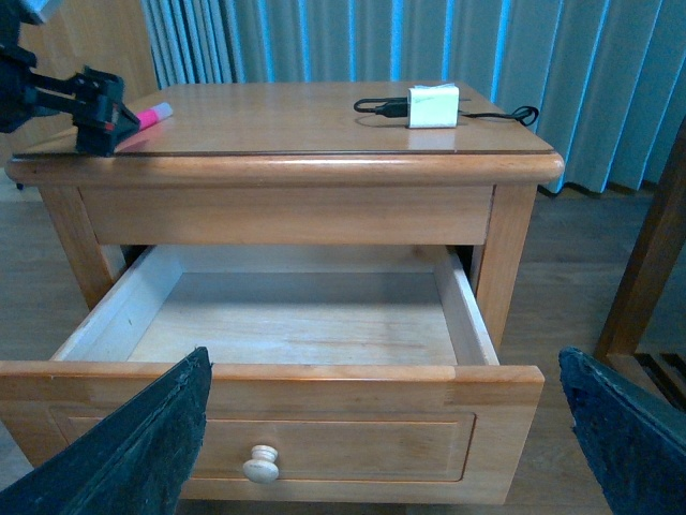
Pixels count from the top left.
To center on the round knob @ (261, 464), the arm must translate left.
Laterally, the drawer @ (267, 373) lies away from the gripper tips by 5.7 cm left.
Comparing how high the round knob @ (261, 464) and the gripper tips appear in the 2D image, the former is lower.
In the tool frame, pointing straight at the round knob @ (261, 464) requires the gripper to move down.
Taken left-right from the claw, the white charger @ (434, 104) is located 7.9 cm right.
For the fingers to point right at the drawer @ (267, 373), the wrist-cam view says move down.
